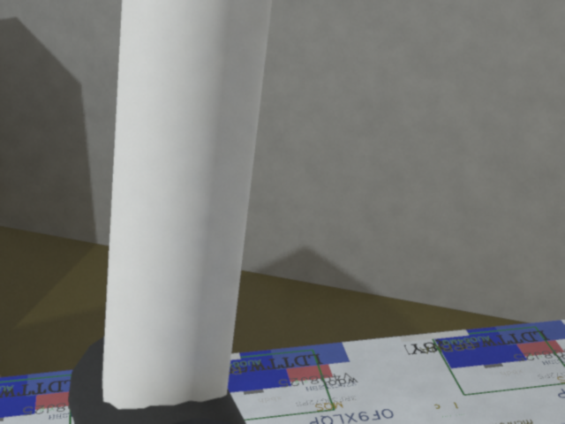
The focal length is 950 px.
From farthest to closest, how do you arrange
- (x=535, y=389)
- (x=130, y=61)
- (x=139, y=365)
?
(x=535, y=389), (x=139, y=365), (x=130, y=61)

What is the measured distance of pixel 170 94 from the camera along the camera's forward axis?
340 millimetres

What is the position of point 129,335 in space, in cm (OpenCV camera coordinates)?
(-6.2, 5.0, 38.6)

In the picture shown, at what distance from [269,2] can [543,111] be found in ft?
6.423

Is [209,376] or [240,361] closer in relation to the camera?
[209,376]

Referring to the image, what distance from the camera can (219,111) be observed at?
0.346m

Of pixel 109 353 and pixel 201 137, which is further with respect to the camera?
pixel 109 353

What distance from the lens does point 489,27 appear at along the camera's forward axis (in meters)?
2.164

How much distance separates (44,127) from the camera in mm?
2717

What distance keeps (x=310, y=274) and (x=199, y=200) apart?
7.446ft

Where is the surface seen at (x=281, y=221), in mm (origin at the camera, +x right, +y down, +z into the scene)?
(-4, 25, 2578)

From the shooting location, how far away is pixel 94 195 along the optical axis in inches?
108.65

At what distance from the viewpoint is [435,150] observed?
7.665 ft

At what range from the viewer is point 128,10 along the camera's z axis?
0.341 meters

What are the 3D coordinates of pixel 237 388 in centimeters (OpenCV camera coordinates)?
(-3.7, 14.3, 76.7)

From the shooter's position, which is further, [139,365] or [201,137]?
[139,365]

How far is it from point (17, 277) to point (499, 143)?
1.365 m

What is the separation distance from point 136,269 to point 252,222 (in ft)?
7.341

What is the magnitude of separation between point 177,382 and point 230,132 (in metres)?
0.110

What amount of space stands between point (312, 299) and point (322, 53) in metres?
0.664

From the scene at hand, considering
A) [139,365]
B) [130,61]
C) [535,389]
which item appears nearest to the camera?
[130,61]

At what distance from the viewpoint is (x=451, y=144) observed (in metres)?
2.315

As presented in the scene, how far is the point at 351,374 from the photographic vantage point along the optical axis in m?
0.783
